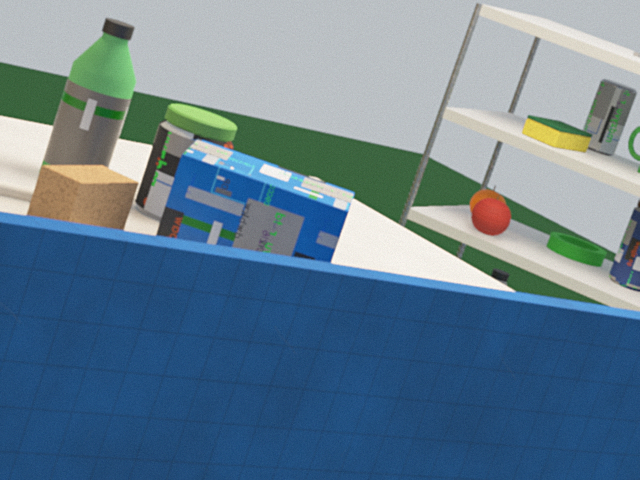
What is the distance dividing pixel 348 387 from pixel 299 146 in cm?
597.5

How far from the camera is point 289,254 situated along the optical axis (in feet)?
5.27

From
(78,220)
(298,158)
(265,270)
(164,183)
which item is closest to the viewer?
(265,270)

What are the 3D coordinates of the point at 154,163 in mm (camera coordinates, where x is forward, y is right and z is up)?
(1767, -160, 74)

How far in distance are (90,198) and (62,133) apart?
7.71 inches

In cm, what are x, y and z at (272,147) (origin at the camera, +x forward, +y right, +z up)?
(681.0, -17.7, 34.5)

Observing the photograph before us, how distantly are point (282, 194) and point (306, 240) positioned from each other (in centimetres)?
4.6

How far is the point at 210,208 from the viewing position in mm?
1604

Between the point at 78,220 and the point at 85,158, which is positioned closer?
the point at 78,220

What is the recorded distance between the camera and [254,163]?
1.67 metres

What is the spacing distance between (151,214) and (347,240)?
0.29 m

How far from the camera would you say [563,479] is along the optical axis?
124.2 cm

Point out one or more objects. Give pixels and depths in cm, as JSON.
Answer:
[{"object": "box", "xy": [83, 195], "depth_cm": 158.3}]

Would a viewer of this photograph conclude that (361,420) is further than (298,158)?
No

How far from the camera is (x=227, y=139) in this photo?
1.77m

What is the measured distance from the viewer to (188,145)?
1.75 meters

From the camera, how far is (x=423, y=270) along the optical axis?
1.97 meters

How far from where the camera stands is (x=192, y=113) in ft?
5.81
